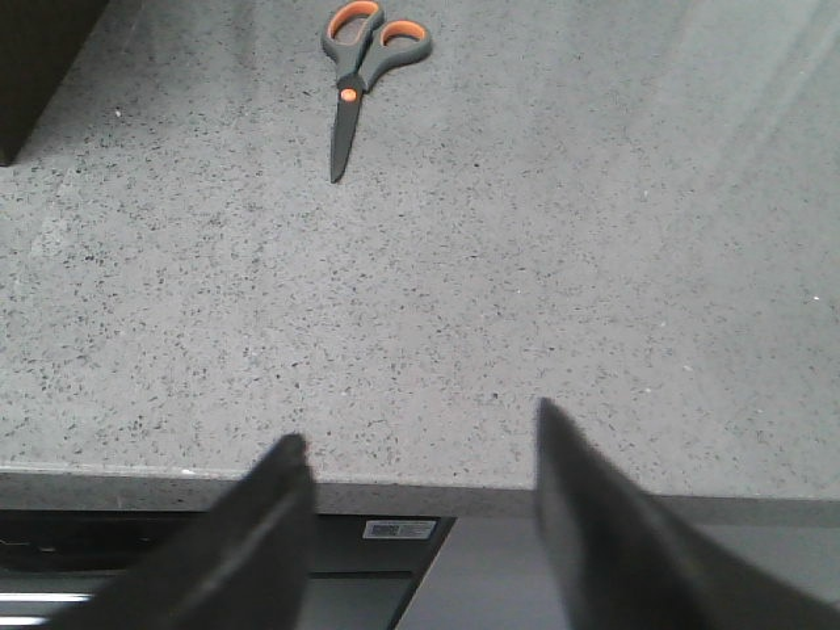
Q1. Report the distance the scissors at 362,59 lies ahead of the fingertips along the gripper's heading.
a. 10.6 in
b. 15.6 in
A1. b

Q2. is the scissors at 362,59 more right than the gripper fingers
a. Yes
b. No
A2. b

